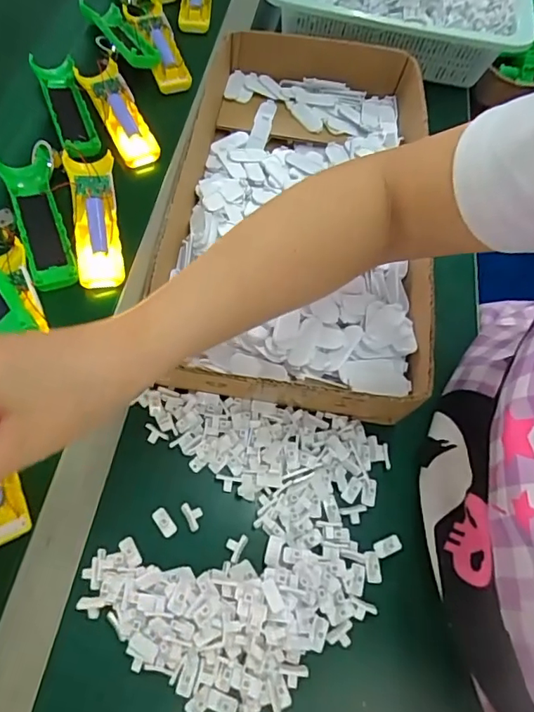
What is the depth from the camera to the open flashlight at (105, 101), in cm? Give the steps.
Opposite edges: (29, 55), (157, 160)
Actual size across the view ≈ 19.4 cm
Apparent size = sqrt((157 - 29)^2 + (160 - 55)^2) = 166 px
Focal length ≈ 510 px
Depth = focal length * actual size / apparent size = 510 * 19.4 / 166 = 59.6 cm
